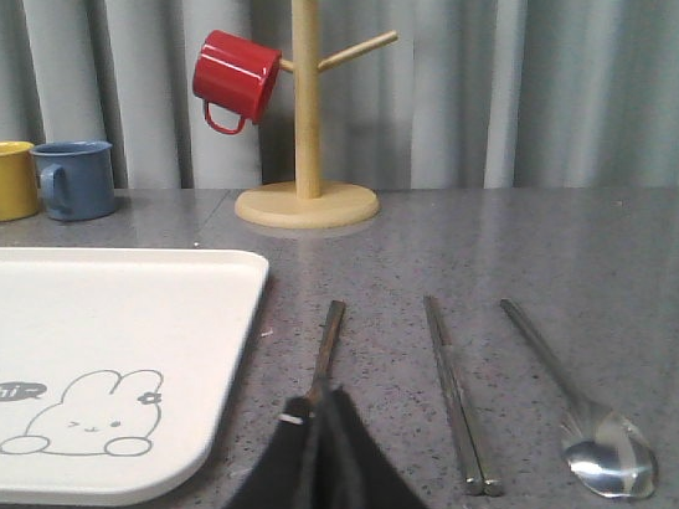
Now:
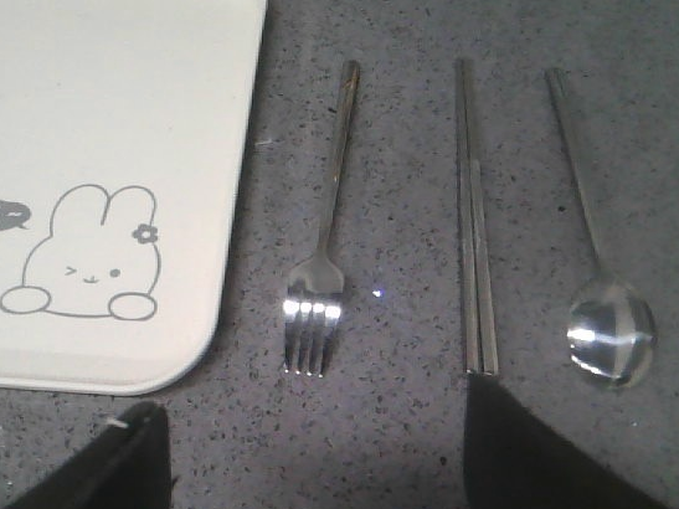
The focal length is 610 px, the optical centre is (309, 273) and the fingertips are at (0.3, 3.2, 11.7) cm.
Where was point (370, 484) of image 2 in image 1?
out of view
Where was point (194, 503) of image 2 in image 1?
out of view
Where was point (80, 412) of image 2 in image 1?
out of view
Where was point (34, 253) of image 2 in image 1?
[41, 414]
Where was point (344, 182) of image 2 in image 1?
[335, 364]
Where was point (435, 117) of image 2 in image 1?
[411, 327]
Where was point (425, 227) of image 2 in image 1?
[411, 390]
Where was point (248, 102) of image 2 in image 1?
[250, 320]
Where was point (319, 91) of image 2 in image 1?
[311, 316]
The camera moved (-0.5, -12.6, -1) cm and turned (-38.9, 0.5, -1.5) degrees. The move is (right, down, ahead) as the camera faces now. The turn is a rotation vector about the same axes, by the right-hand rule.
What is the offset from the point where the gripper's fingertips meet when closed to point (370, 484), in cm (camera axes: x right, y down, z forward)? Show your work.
Match in image 1: out of view, so can't triangulate
Depth ≈ 23.2 cm
Right of the camera = (x − centre x) × depth / focal length = (370 − 309) × 23.2 / 610 = 2.3 cm
Down from the camera = (y − centre y) × depth / focal length = (484 − 273) × 23.2 / 610 = 8.0 cm
Offset = (right, down, depth) − fingertips = (2.3, 8.0, 23.2) − (0.3, 3.2, 11.7) = (2.0, 4.8, 11.5) cm
If I closed now, would that point be between the fingertips? no
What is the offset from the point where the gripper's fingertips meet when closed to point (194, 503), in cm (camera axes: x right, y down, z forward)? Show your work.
Match in image 1: out of view, so can't triangulate
Depth ≈ 22.8 cm
Right of the camera = (x − centre x) × depth / focal length = (194 − 309) × 22.8 / 610 = -4.3 cm
Down from the camera = (y − centre y) × depth / focal length = (503 − 273) × 22.8 / 610 = 8.6 cm
Offset = (right, down, depth) − fingertips = (-4.3, 8.6, 22.8) − (0.3, 3.2, 11.7) = (-4.6, 5.4, 11.1) cm
If I closed now, would that point be between the fingertips? no
